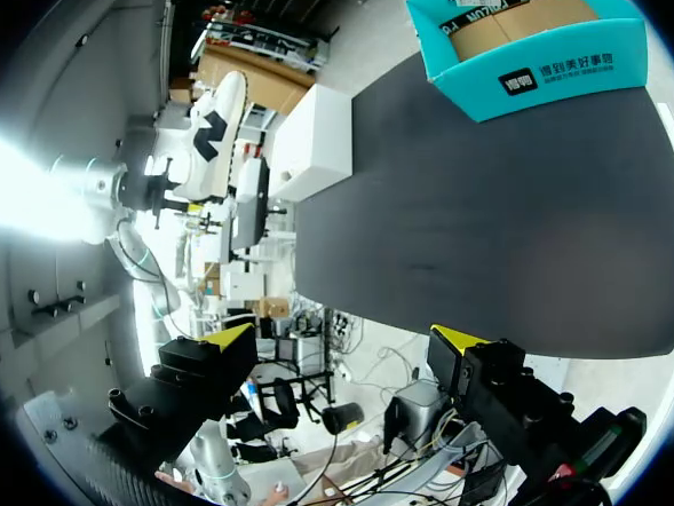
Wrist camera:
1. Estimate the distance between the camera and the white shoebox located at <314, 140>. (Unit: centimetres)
62.0
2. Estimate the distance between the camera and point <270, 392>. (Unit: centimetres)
257.7
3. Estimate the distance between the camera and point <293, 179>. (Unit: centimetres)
72.7
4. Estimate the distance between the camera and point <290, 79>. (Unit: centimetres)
285.2
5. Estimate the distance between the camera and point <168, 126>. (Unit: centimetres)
374.1
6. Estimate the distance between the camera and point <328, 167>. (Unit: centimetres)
64.7
